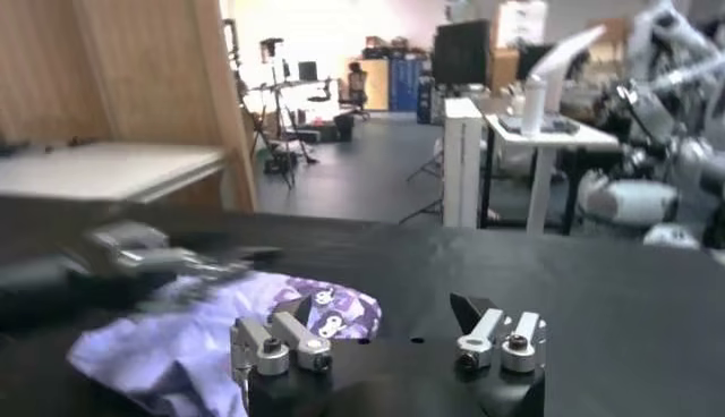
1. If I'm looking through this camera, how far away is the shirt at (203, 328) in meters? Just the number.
0.37
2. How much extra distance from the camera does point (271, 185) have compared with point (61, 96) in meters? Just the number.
1.90
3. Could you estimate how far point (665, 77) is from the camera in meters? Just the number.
2.09
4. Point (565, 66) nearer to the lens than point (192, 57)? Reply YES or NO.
NO.
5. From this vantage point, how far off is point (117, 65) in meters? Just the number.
1.56
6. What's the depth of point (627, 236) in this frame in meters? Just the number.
2.30
